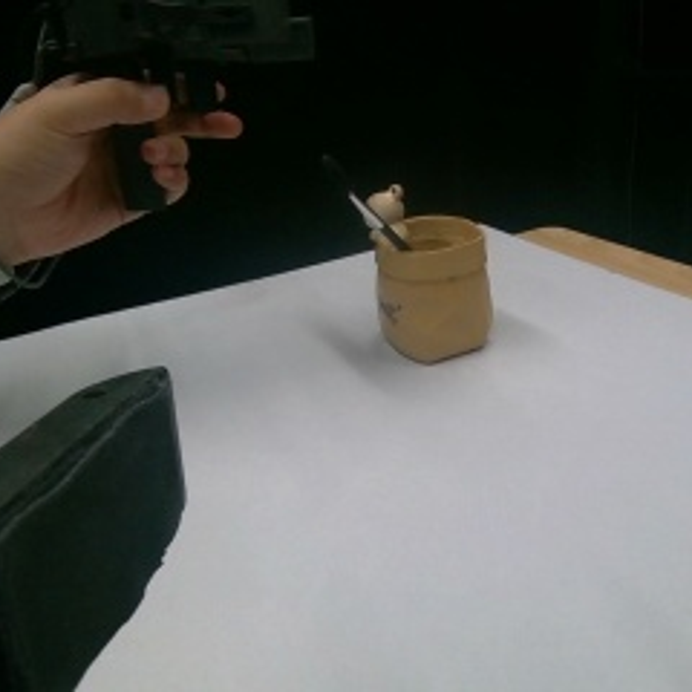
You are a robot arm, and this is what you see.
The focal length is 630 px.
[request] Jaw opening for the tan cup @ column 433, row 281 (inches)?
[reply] I'd estimate 2.8 inches.
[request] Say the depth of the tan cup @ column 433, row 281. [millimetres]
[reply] It's 384 millimetres away.
